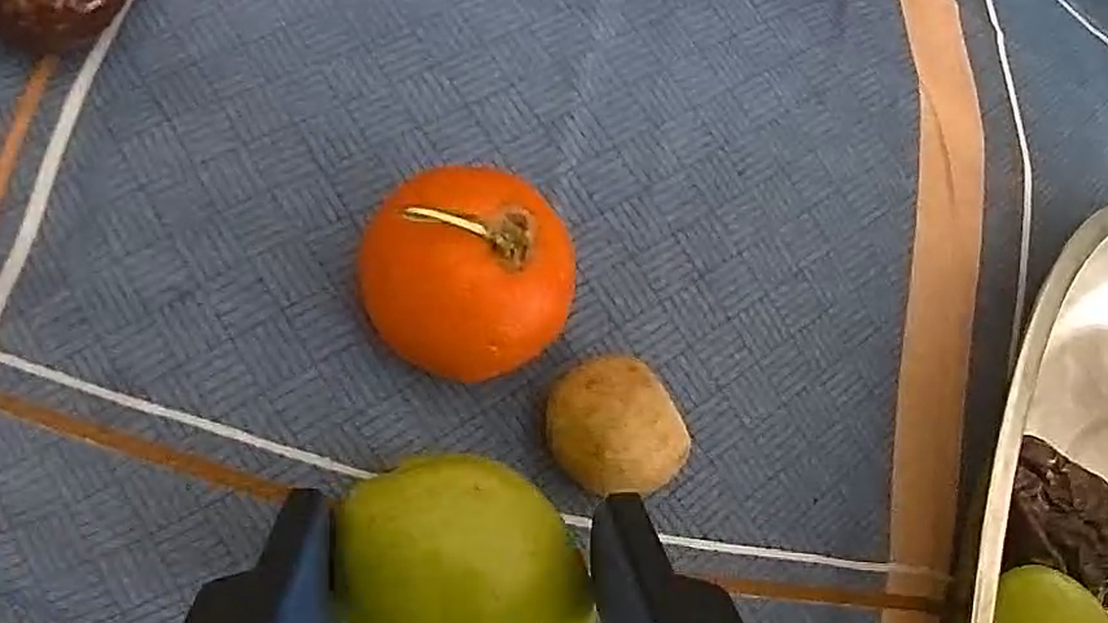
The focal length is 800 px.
[request] Let's figure out how wide the orange near (465, 268) is. (Unit: centimetres) Digits only.
[reply] 3.5
